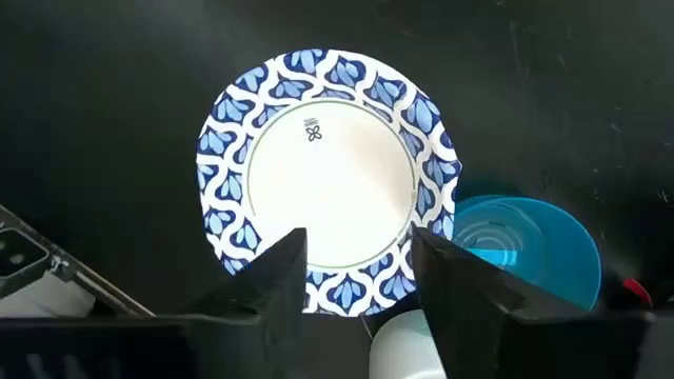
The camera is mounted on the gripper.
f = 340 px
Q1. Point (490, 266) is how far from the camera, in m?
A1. About 0.079 metres from the camera.

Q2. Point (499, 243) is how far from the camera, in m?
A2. About 0.269 metres from the camera.

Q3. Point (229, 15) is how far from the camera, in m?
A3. About 0.260 metres from the camera.

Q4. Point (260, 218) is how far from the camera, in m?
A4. About 0.279 metres from the camera.

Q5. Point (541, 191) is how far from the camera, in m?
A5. About 0.256 metres from the camera.

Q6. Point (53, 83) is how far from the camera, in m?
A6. About 0.298 metres from the camera.

